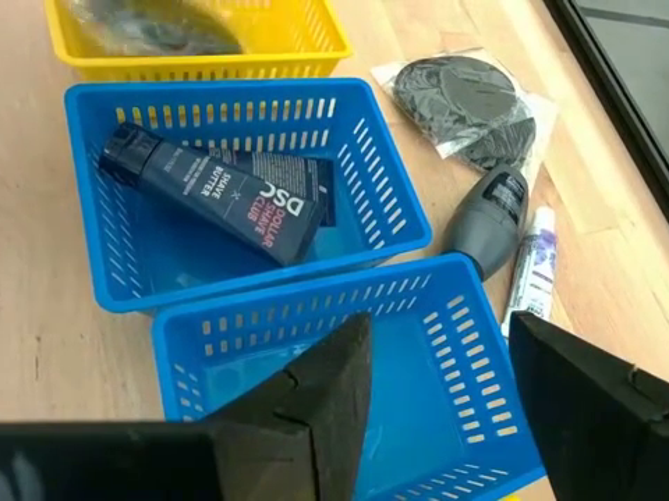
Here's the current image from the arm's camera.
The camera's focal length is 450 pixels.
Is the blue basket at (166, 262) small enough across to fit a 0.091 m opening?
no
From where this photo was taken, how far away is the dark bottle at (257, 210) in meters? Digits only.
0.225
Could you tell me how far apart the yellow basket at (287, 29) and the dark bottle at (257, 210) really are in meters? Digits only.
0.172
